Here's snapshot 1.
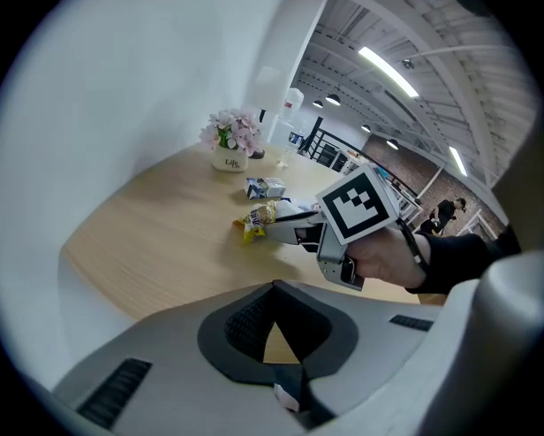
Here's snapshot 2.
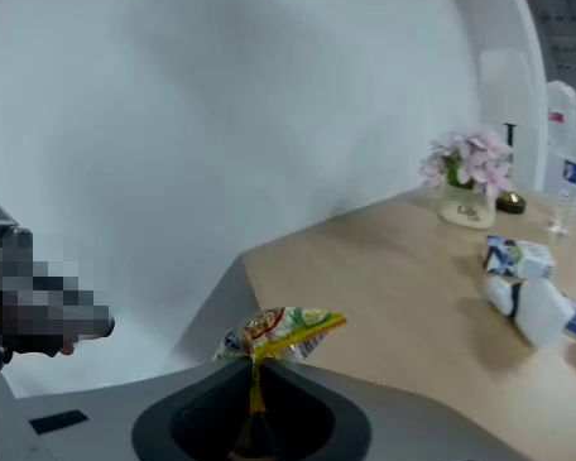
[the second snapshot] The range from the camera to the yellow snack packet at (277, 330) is 10.2 centimetres.
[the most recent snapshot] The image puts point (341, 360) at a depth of 17.1 centimetres.
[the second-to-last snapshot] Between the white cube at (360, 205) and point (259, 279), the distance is 19.2 centimetres.
